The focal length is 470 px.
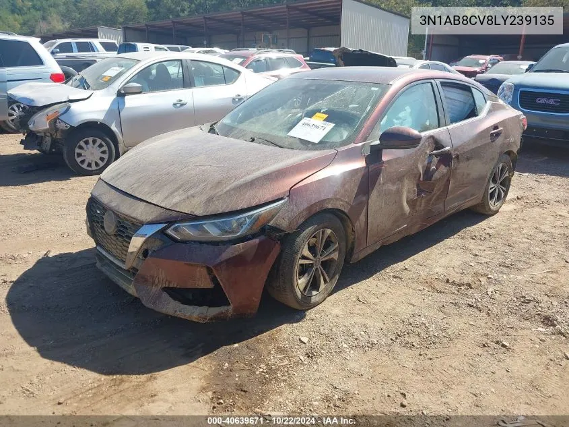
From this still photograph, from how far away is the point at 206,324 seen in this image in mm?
3201

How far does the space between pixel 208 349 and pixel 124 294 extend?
948mm

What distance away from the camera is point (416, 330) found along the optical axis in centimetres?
321

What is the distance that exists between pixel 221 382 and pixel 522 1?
5498 cm

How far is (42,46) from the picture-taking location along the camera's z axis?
350 inches

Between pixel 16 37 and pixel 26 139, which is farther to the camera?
pixel 16 37

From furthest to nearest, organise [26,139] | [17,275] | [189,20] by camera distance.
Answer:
[189,20], [26,139], [17,275]

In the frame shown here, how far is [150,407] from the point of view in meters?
2.44

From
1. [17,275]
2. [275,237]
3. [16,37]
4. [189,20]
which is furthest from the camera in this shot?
[189,20]

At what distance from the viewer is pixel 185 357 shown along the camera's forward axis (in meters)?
2.87

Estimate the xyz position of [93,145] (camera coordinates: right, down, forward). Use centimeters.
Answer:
(-273, -97, 671)

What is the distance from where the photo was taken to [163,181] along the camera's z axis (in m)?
3.17

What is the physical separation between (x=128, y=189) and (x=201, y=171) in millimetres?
516

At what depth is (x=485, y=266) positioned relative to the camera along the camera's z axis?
4223mm

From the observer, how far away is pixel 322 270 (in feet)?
11.0

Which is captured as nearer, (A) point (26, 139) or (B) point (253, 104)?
(B) point (253, 104)

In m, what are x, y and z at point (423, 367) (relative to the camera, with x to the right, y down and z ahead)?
(0.84, 0.93, 2.84)

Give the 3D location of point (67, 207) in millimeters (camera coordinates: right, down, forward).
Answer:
(-2522, -71, 5445)

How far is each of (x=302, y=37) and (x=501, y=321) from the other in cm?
3383

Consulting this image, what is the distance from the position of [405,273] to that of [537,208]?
2793mm

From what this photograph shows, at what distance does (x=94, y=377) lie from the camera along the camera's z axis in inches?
105

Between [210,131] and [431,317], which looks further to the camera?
[210,131]

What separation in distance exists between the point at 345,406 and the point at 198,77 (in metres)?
6.14
